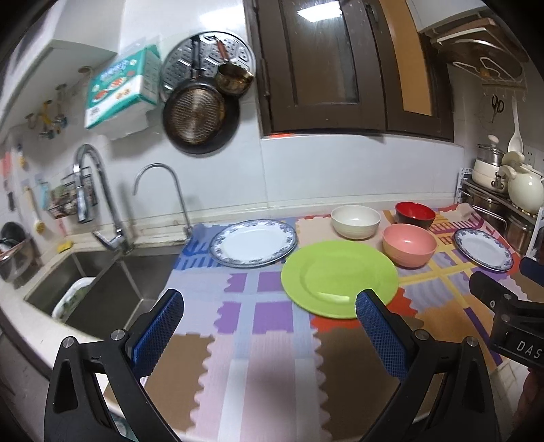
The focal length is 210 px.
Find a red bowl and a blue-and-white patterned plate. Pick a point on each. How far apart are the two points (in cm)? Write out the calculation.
Red bowl: pixel (410, 210), depth ≈ 49.4 cm
Blue-and-white patterned plate: pixel (255, 243), depth ≈ 52.0 cm
Offset across the image ≈ 44.4 cm
Depth offset = 52.0 - 49.4 = 2.6 cm
Total distance = √(offset across the image² + depth offset²) = √(44.4² + 2.6²) = 44.5 cm
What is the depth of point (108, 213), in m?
0.643
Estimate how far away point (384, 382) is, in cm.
17.7
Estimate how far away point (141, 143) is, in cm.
52.4
